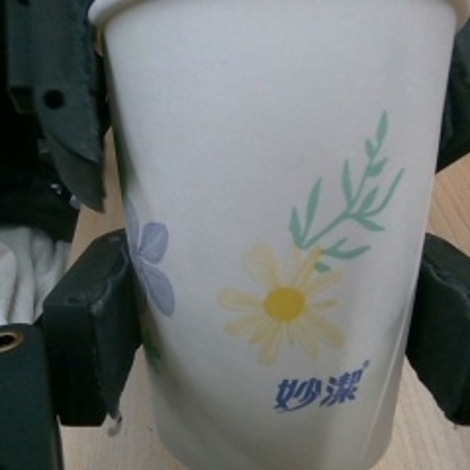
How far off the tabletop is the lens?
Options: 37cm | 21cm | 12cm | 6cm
21cm

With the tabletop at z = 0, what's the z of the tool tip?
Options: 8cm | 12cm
12cm

